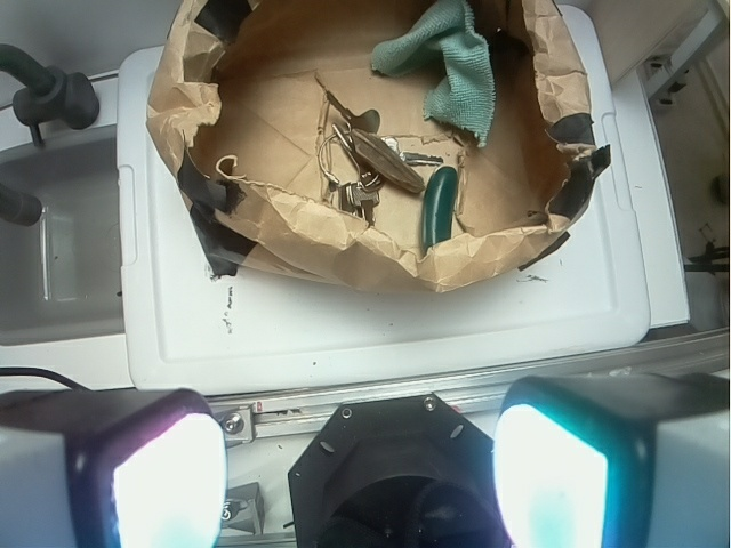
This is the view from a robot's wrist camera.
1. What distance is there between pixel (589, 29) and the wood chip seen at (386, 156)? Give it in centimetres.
22.7 cm
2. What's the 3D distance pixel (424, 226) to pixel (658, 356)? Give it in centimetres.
23.2 cm
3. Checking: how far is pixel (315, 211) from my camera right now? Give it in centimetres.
19.5 cm
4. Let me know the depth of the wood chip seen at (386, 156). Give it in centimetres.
29.2 cm
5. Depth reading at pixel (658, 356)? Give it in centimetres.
30.1 cm
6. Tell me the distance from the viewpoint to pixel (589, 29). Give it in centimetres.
30.9 cm
